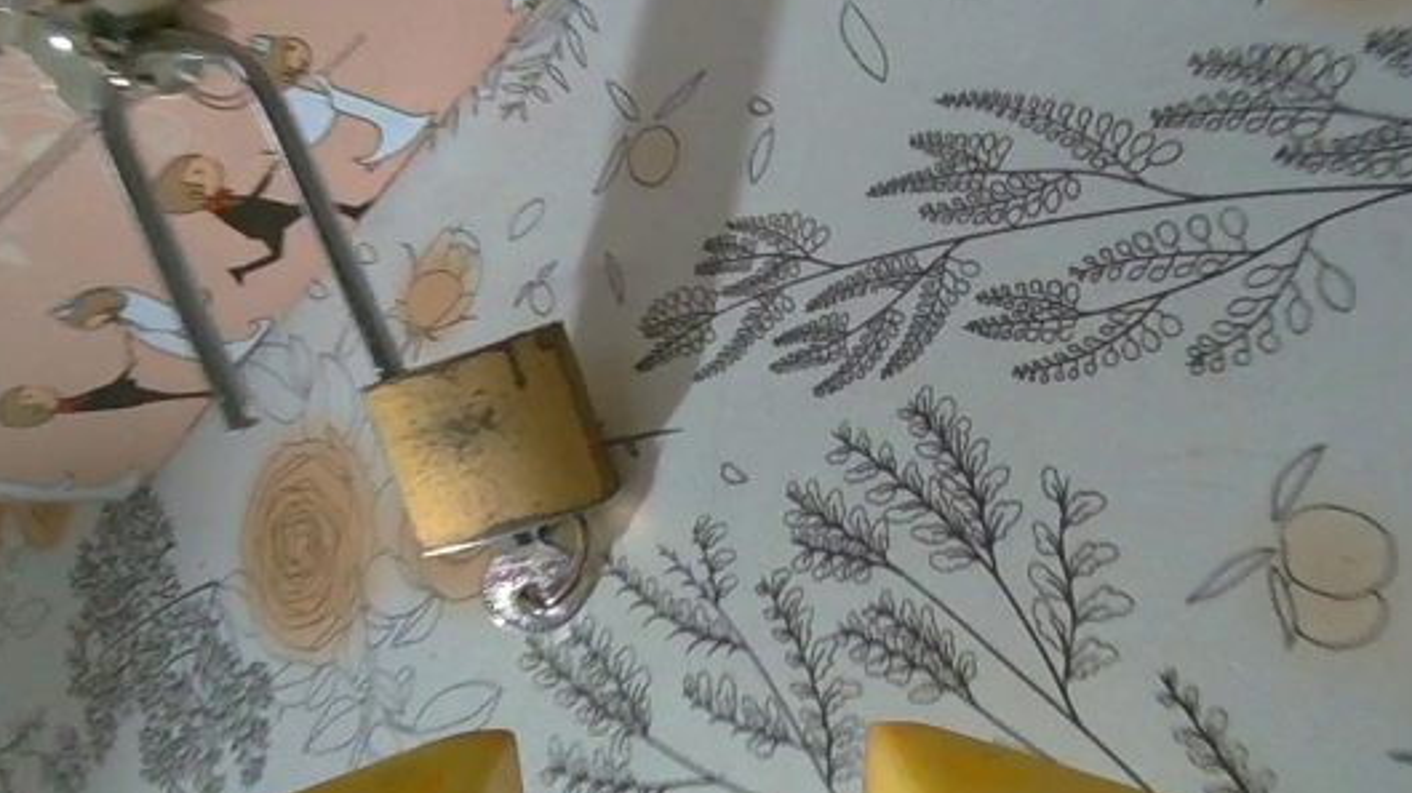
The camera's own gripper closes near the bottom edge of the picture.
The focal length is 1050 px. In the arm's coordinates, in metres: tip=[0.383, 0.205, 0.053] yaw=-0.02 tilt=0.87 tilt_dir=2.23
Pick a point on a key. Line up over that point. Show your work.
Key: at (535, 586)
Going straight down, the gripper lands at: (881, 732)
Offset right in the picture ≈ -0.051 m
Offset up in the picture ≈ 0.018 m
Picture right, in the arm's axes = (cos(yaw), sin(yaw)) = (cos(-0.02), sin(-0.02)) = (1.000, -0.020)
Picture up, in the arm's axes = (-sin(yaw), cos(yaw)) = (0.020, 1.000)
Move = offset right · picture right + offset up · picture up = -0.051 · (1.000, -0.020) + 0.018 · (0.020, 1.000) = (-0.051, 0.019) m
Target = tip + move = (0.383, 0.205) + (-0.051, 0.019) = (0.332, 0.224) m
Length of the move = √((-0.051)² + 0.019²) = 0.054 m
Lined up already (within 0.02 m)? 0.054 ≥ 0.02, so no
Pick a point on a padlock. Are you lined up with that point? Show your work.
Padlock: at (487, 444)
Going straight down, the gripper lands at: (881, 732)
Offset right in the picture ≈ -0.048 m
Offset up in the picture ≈ 0.037 m
Picture right, in the arm's axes = (cos(yaw), sin(yaw)) = (cos(-0.02), sin(-0.02)) = (1.000, -0.020)
Picture up, in the arm's axes = (-sin(yaw), cos(yaw)) = (0.020, 1.000)
Move = offset right · picture right + offset up · picture up = -0.048 · (1.000, -0.020) + 0.037 · (0.020, 1.000) = (-0.047, 0.038) m
Target = tip + move = (0.383, 0.205) + (-0.047, 0.038) = (0.336, 0.243) m
Length of the move = √((-0.047)² + 0.038²) = 0.060 m
Lined up (within 0.02 m)? 0.060 ≥ 0.02, so no
